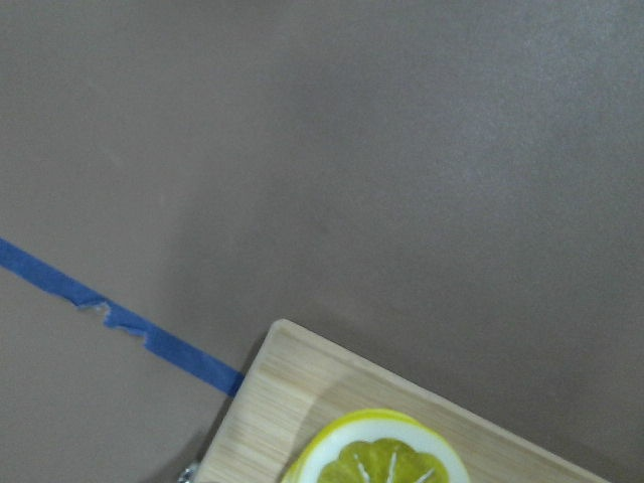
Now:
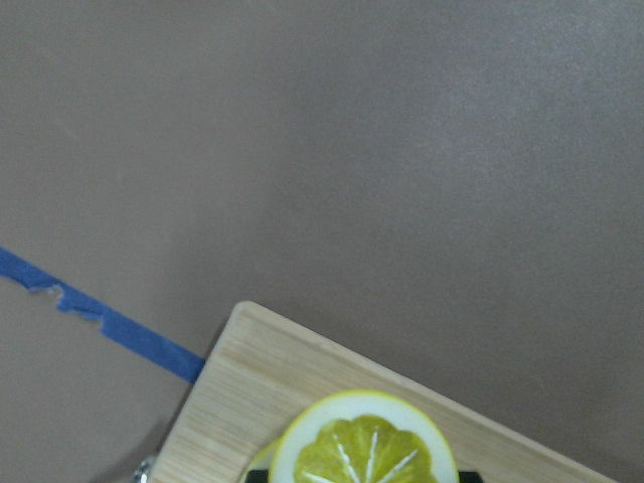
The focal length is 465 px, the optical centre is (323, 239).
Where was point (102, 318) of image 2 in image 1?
[145, 334]
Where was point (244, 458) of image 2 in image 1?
[280, 466]
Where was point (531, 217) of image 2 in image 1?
[548, 241]
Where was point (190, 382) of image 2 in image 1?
[228, 395]
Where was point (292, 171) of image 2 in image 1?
[322, 197]
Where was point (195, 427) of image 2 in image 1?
[235, 437]
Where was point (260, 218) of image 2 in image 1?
[292, 241]
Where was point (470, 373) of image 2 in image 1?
[490, 388]
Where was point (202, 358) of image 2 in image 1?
[239, 372]
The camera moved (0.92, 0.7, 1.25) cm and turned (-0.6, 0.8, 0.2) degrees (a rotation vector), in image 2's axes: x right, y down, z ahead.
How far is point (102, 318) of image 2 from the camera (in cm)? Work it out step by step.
Same point in image 1: (145, 334)
Lens distortion: small
With the camera's turn undone = (145, 334) rotated by (0.6, -0.8, -0.2) degrees = (138, 330)
Disparity in x = 138 - 102 = 36 px
Pixels from centre = 138 - 323 = -185 px
Depth = (focal length * move right - pixels from centre * move ahead) / disparity = (465 * 0.92 - (-185) * 1.25) / 36 = (427.8 - (-231.25)) / 36 = 659.05 / 36 = 18.3 cm
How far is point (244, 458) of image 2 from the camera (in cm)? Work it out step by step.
Same point in image 1: (280, 466)
Lens distortion: small
With the camera's turn undone = (280, 466) rotated by (0.6, -0.8, -0.2) degrees = (274, 460)
Disparity in x = 274 - 244 = 30 px
Pixels from centre = 274 - 323 = -49 px
Depth = (focal length * move right - pixels from centre * move ahead) / disparity = (465 * 0.92 - (-49) * 1.25) / 30 = (427.8 - (-61.25)) / 30 = 489.05 / 30 = 16.3 cm
